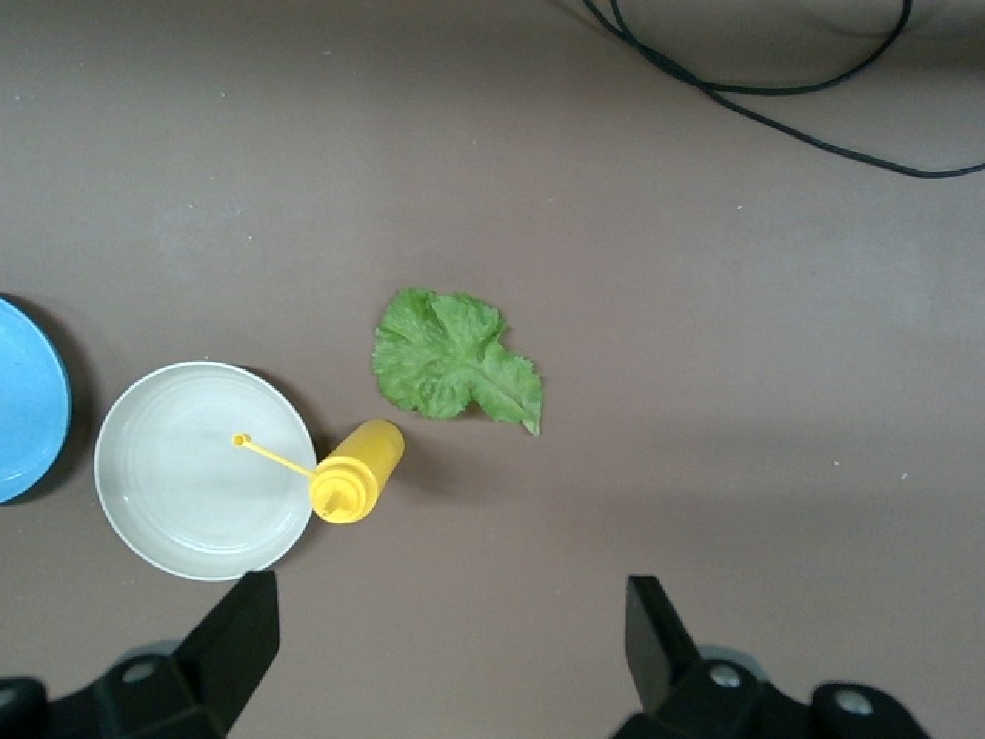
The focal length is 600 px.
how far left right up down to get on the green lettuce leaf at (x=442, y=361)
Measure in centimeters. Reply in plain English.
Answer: The in-plane displacement between the gripper axis and the green lettuce leaf at (x=442, y=361) amounts to 3.3 centimeters to the left and 2.7 centimeters up.
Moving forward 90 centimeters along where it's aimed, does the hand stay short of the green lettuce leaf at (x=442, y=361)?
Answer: No
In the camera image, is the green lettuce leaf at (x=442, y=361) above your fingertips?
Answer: Yes.
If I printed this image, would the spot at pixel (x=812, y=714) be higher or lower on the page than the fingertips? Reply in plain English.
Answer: In the image, the spot at pixel (x=812, y=714) appears lower than the fingertips.
